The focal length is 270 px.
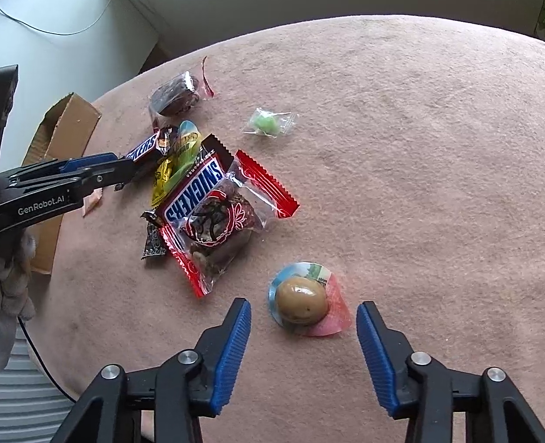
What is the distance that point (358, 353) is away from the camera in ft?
0.413

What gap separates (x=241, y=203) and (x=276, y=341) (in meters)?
0.082

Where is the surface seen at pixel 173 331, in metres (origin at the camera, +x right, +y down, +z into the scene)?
(-0.073, 0.077, 0.173)

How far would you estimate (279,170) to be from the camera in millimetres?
178

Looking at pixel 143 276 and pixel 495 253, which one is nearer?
pixel 495 253

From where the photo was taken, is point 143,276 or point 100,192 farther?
point 100,192

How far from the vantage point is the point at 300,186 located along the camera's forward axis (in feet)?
0.555

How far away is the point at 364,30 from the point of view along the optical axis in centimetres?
19.1

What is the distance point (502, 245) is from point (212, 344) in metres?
0.156

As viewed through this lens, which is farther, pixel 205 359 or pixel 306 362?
pixel 306 362

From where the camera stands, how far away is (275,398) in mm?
134

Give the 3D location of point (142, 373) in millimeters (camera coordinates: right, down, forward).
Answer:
(-45, 49, 71)

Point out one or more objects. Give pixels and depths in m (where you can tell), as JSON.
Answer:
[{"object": "wrapped brown egg", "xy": [302, 298], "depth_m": 0.132}, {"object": "red-edged clear pack", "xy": [221, 224]}]

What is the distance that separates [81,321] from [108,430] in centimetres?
24.5

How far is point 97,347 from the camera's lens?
7.83 inches

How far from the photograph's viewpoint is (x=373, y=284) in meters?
0.135

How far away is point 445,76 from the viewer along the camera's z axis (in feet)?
0.499
